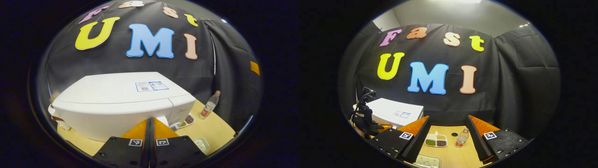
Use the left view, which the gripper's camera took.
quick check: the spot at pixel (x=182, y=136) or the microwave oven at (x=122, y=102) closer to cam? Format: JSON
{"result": "spot at pixel (x=182, y=136)"}
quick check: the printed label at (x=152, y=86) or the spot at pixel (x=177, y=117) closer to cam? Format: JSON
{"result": "spot at pixel (x=177, y=117)"}
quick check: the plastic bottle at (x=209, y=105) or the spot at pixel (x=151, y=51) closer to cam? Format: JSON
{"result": "plastic bottle at (x=209, y=105)"}
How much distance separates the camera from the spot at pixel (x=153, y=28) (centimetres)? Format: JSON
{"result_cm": 40.0}
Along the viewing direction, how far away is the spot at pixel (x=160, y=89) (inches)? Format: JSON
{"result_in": 8.0}
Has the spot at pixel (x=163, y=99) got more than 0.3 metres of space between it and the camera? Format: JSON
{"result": false}
